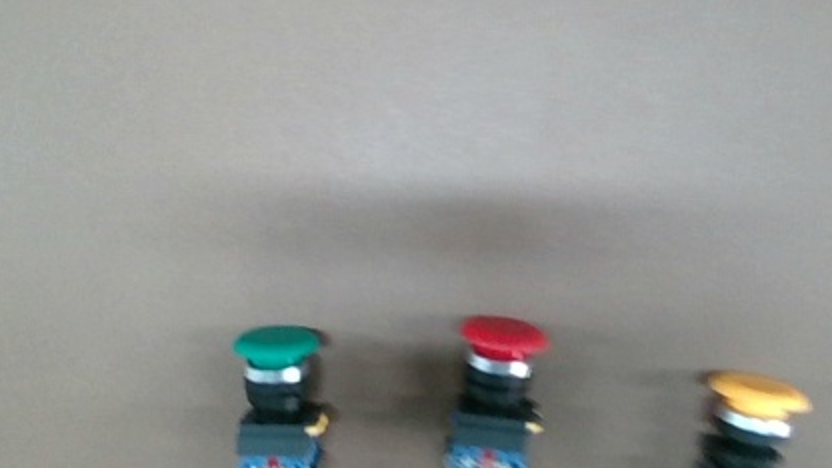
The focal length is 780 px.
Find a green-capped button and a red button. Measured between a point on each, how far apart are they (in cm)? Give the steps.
Green-capped button: at (271, 347), depth ≈ 34.1 cm
Red button: at (501, 341), depth ≈ 33.2 cm
Gap across the image ≈ 10.0 cm
Depth gap = 34.1 - 33.2 = 0.9 cm
Distance = √(gap across the image² + depth gap²) = √(10.0² + 0.9²) = 10.0 cm
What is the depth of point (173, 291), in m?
0.373
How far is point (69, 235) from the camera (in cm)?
37.5
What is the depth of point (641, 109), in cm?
35.0
